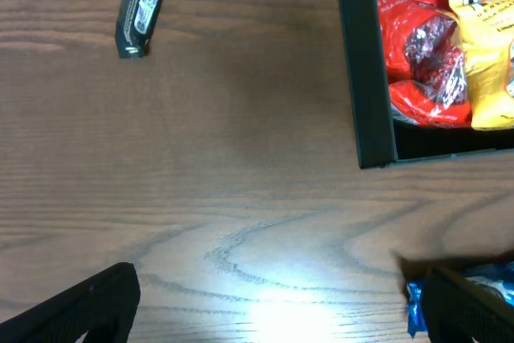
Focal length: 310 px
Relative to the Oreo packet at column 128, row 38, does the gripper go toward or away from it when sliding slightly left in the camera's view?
Toward
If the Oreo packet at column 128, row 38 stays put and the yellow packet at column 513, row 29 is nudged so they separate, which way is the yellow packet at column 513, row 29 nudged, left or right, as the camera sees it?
Right
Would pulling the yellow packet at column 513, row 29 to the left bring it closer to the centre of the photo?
Yes
